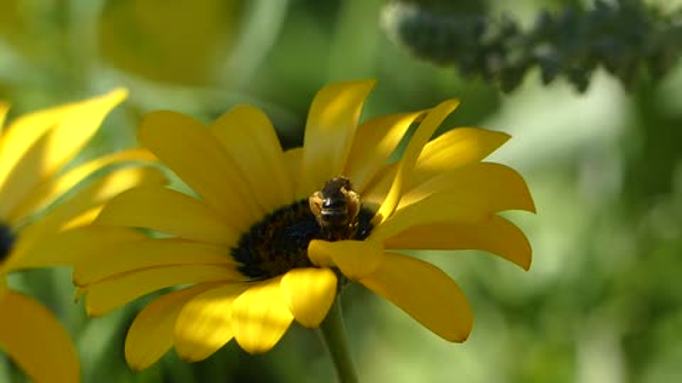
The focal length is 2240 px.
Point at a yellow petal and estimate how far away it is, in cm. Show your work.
Position in the image: (149, 258)
Edges: (76, 265), (228, 251)
Size in pixels = √((228 - 76)² + (265 - 251)²) = 153 px
Real size ≈ 2.0 cm
Distance from the camera = focal length × real size / size in pixels = 2240 × 2.0 / 153 = 29.3 cm
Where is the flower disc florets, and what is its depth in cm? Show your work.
Position in the image: (297, 233)
Edges: (239, 261), (360, 203)
Size in pixels = √((360 - 239)² + (261 - 203)²) = 134 px
Real size ≈ 1.8 cm
Distance from the camera = focal length × real size / size in pixels = 2240 × 1.8 / 134 = 30.1 cm
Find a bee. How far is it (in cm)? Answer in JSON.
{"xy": [336, 209], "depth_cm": 29.3}
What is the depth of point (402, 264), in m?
0.272
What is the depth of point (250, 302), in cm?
26.8
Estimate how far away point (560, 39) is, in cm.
33.6
